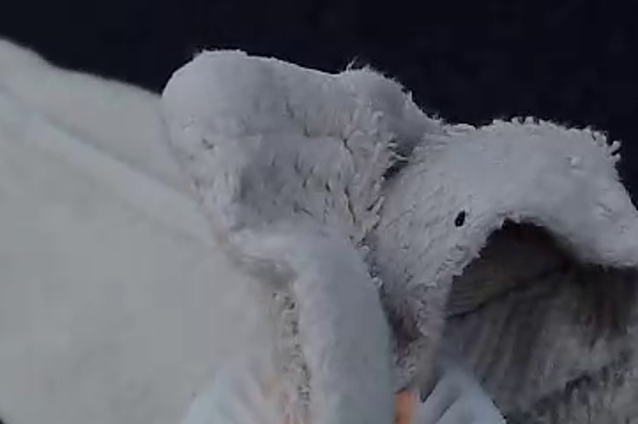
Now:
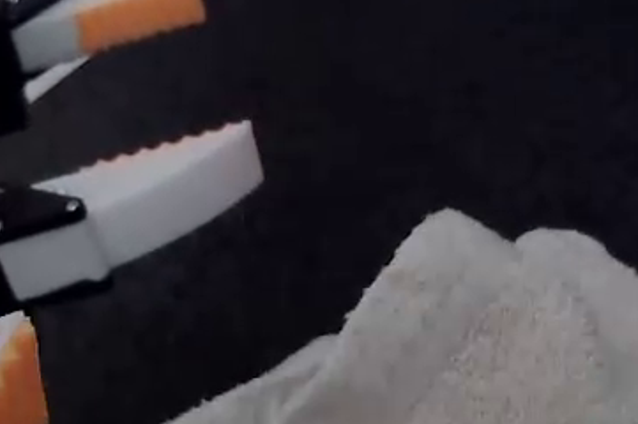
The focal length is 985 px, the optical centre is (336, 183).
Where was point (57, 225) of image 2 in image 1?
out of view
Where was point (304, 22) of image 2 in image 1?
out of view
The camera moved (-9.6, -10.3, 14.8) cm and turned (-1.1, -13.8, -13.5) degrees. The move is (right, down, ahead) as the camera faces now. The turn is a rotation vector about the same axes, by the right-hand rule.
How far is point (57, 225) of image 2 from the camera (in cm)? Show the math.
In image 1: out of view, so can't triangulate
Depth by eye ≈ 19.0 cm
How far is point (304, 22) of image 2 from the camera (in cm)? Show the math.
In image 1: out of view, so can't triangulate
Depth by eye ≈ 38.6 cm
